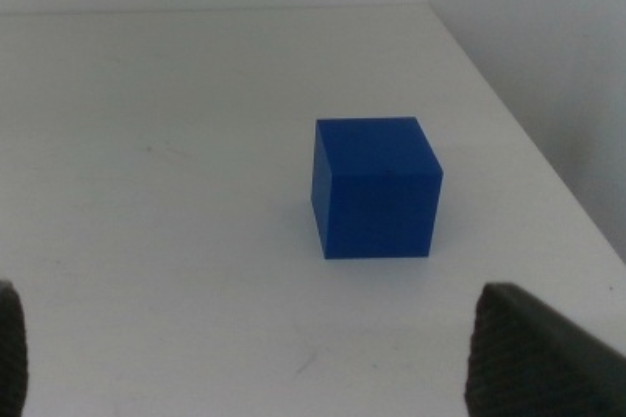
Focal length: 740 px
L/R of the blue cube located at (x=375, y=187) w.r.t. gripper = right
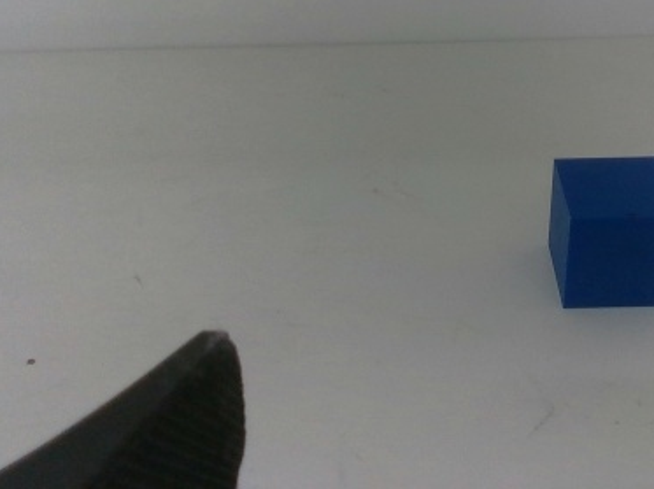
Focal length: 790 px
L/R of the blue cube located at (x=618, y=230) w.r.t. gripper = right
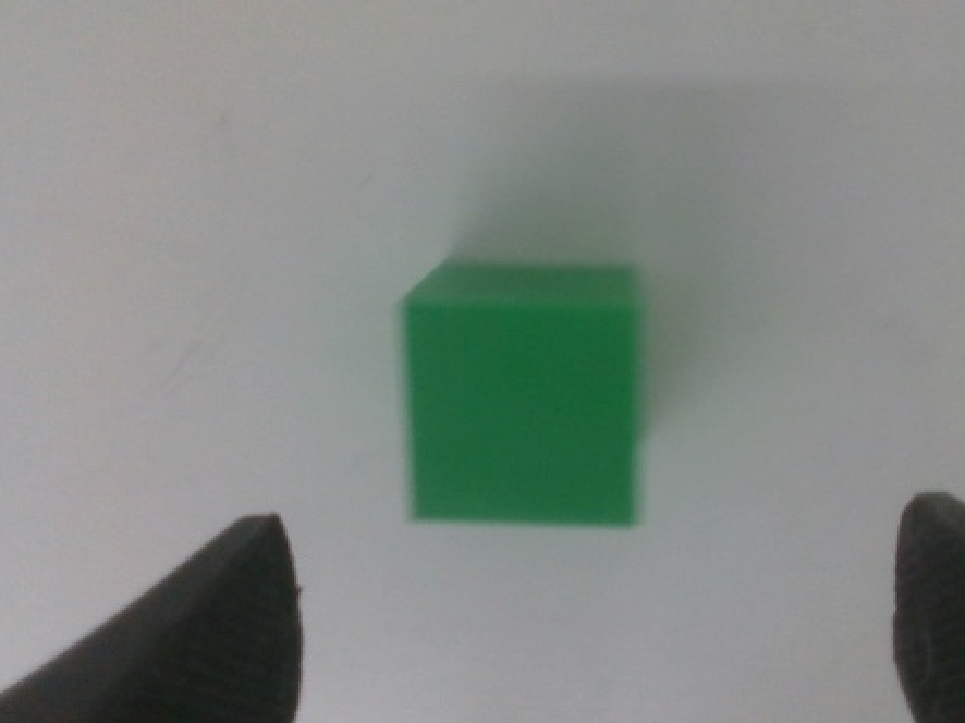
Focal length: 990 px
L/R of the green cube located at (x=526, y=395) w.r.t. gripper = left
